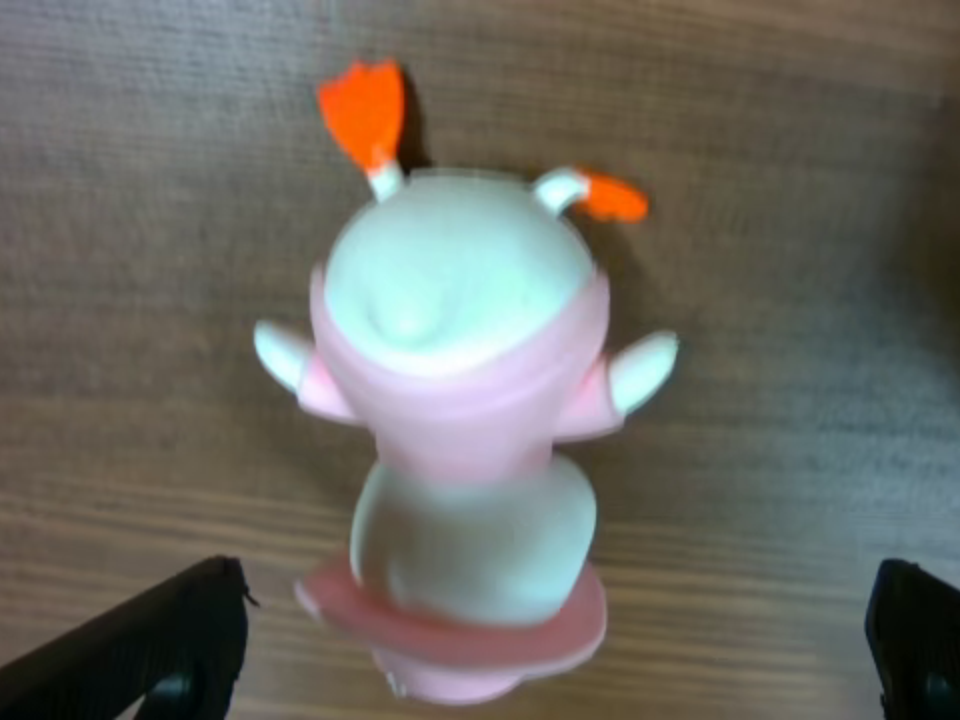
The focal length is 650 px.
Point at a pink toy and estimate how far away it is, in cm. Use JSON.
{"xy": [455, 361], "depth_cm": 10.1}
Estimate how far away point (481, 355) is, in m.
0.102
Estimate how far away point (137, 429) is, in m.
0.155
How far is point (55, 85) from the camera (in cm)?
12.1
